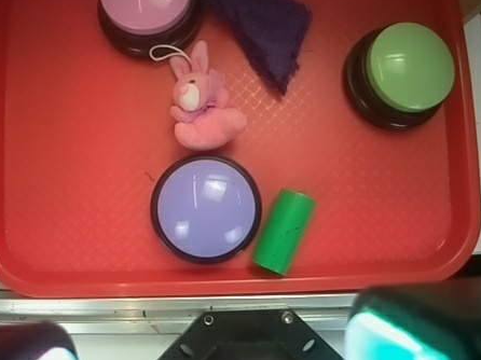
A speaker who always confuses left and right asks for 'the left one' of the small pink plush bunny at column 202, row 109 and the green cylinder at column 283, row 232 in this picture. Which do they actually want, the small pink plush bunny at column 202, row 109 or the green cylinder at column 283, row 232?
the green cylinder
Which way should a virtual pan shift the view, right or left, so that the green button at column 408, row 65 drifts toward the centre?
right
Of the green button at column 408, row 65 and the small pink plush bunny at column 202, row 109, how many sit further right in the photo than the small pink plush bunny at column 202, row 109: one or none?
one
